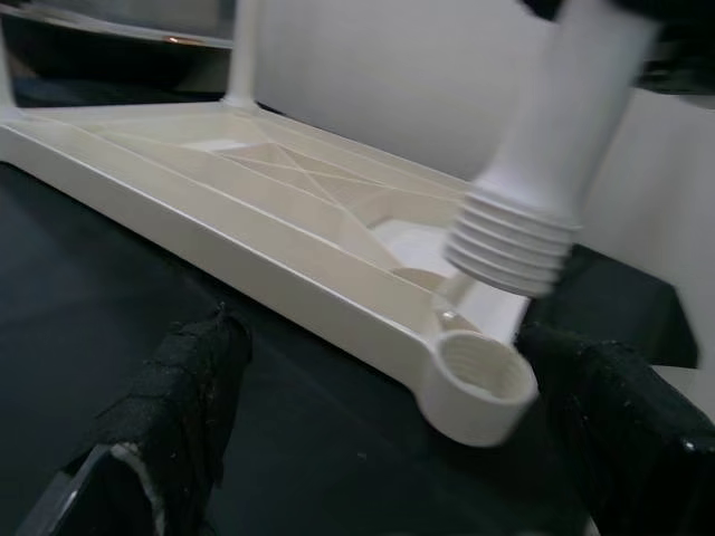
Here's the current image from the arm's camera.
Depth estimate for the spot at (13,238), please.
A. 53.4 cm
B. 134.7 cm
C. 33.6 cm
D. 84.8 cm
C
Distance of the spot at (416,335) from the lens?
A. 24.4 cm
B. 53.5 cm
A
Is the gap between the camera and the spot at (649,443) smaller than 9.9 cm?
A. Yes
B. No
A
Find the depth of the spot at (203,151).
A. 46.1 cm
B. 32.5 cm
A
